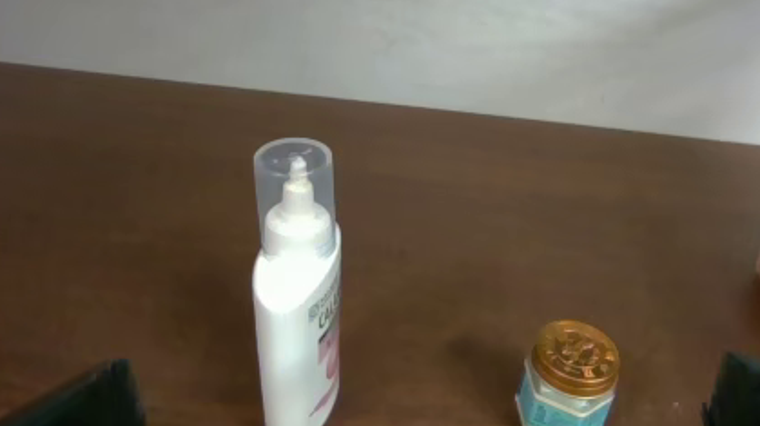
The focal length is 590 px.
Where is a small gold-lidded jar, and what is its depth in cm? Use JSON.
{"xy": [565, 396], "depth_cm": 26.3}
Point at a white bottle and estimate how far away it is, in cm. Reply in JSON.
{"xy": [298, 260], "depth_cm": 22.6}
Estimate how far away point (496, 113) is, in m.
0.636
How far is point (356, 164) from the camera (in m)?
0.513
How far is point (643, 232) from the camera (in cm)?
45.9
